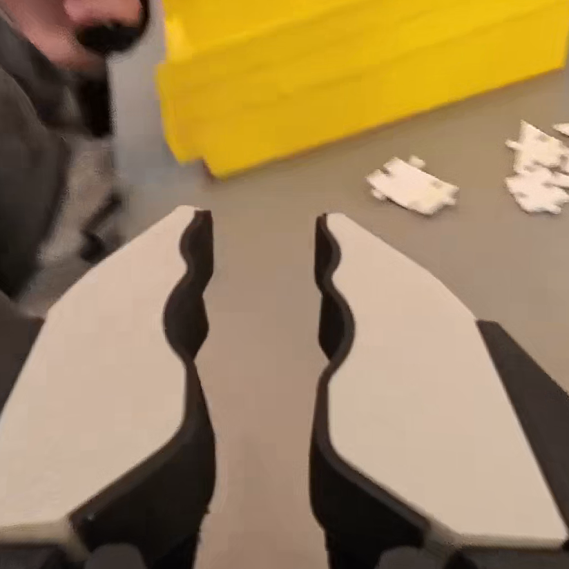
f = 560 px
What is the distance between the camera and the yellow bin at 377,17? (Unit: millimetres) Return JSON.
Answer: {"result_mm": 341}
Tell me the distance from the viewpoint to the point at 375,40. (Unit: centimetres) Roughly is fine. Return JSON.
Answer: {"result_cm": 35}
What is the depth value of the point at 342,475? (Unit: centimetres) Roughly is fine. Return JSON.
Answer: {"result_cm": 7}
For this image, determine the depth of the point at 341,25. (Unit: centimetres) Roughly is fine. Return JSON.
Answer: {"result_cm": 34}
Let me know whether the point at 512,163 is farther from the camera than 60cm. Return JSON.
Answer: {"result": false}
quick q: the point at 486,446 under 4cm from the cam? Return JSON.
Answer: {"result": false}
